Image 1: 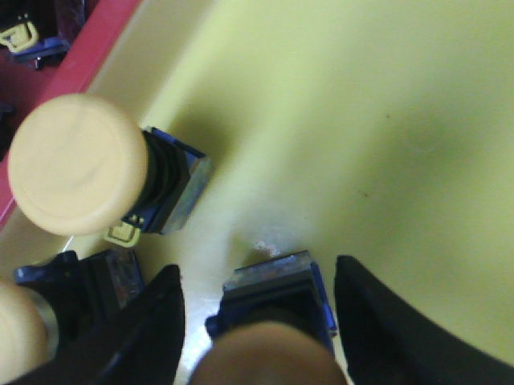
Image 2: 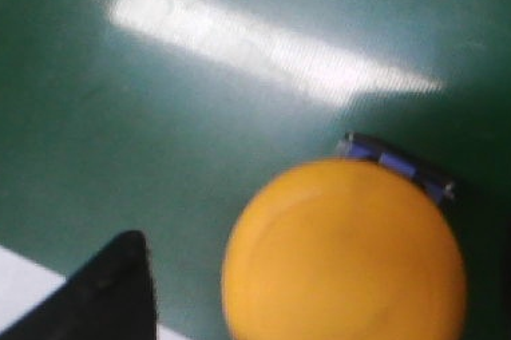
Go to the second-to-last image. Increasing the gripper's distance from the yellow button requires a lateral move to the right.
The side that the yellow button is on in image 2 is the right.
